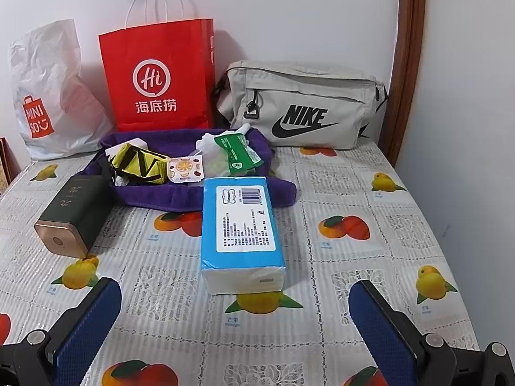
Grasp planning: width of the blue tissue pack? Tell me briefly. 3.4 inches wide.
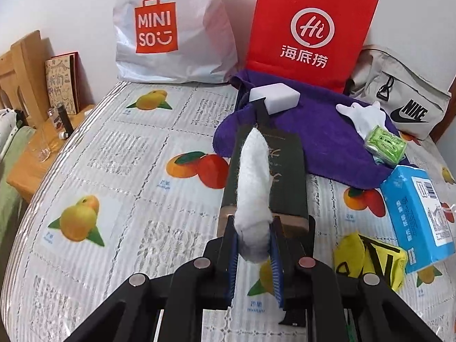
Grasp planning: width of the white cloth @ [253, 214]? Tell me briefly. 0.7 inches wide.
